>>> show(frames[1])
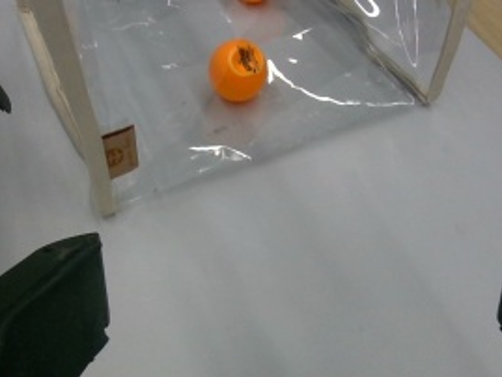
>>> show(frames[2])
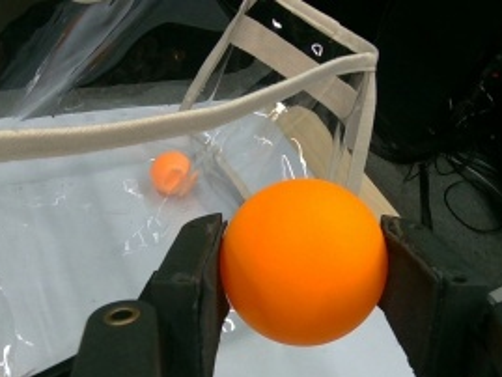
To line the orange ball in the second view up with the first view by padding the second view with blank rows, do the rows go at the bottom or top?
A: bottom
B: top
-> A
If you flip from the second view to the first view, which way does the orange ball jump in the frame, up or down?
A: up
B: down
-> A
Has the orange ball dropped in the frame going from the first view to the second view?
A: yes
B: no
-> A
